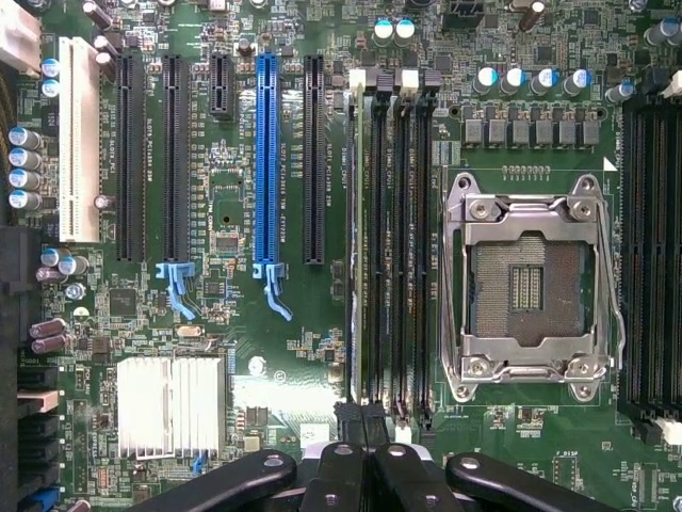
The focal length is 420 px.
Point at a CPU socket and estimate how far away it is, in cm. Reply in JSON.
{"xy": [529, 301], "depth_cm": 18.9}
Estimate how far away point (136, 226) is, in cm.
18.6
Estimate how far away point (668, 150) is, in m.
0.190
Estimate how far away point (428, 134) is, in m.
0.187
